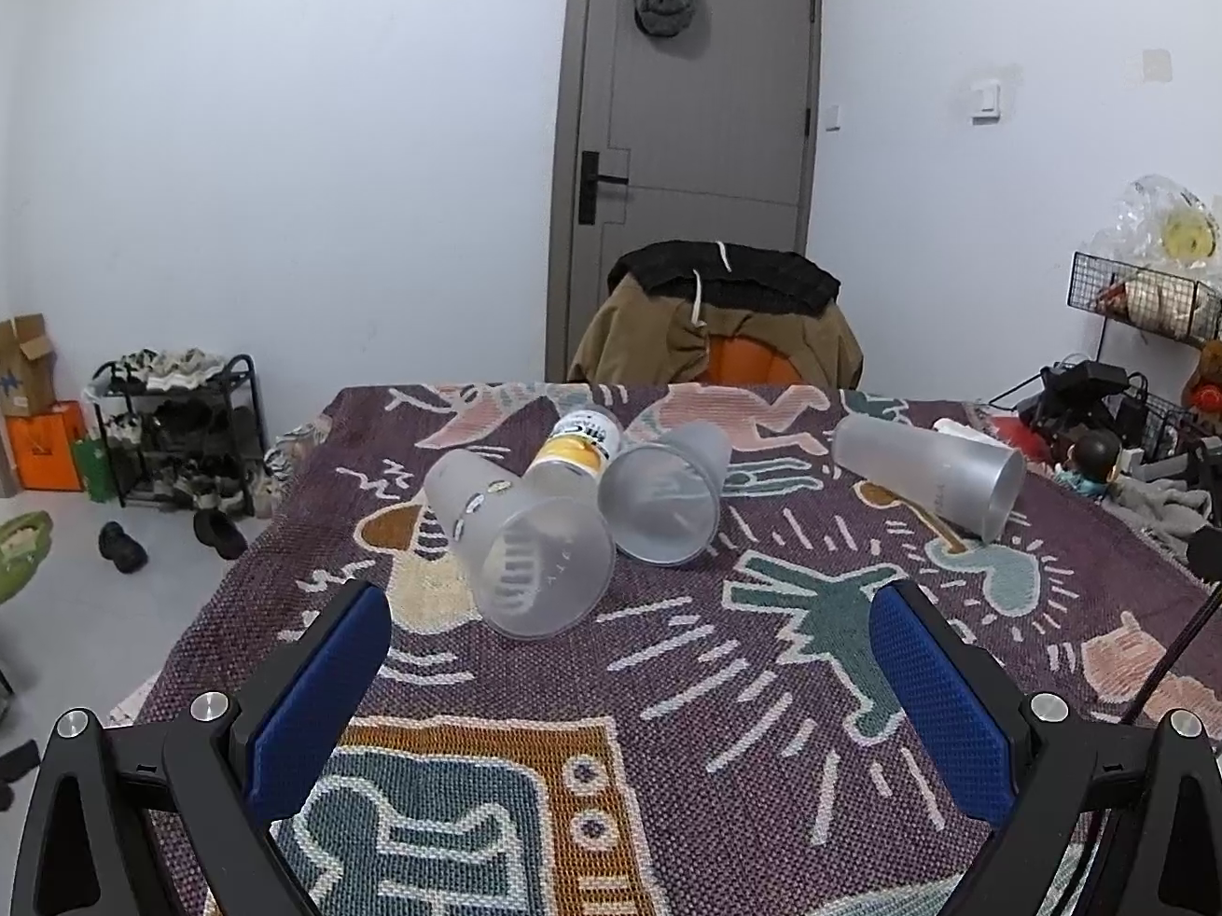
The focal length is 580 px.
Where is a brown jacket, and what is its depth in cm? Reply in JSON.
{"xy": [639, 341], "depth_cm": 118.4}
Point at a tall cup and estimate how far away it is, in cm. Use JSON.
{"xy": [960, 480], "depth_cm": 42.7}
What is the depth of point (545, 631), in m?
0.313
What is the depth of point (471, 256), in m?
1.715
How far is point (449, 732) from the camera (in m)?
0.238
